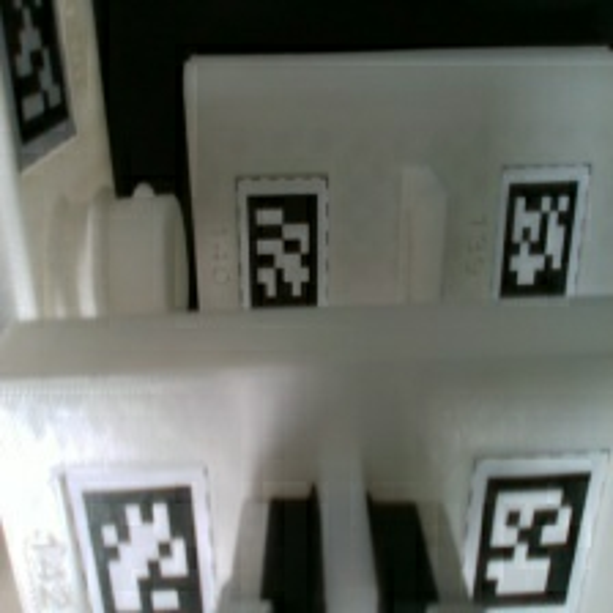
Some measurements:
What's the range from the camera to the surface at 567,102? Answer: 11.8 centimeters
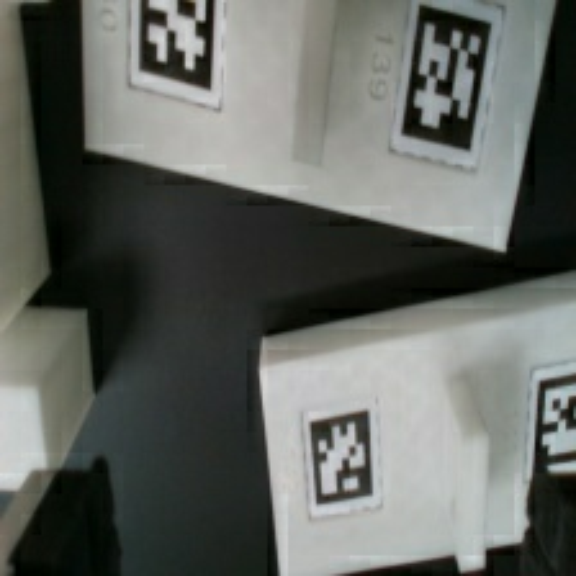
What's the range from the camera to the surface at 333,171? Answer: 11.8 centimeters
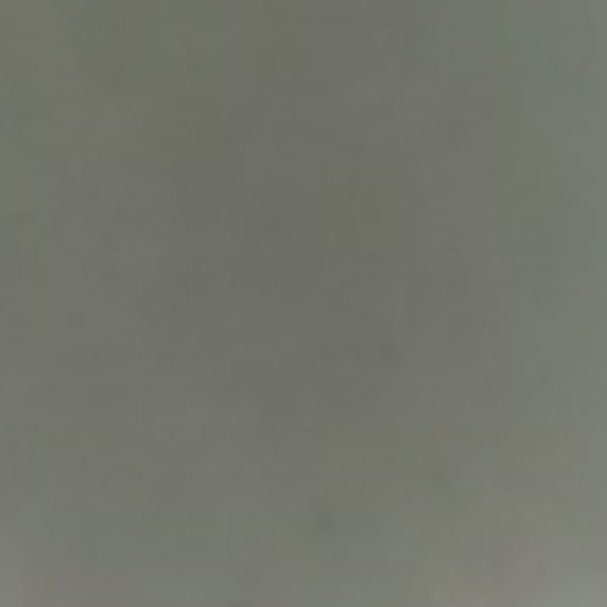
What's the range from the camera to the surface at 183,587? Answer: 6.0 centimeters
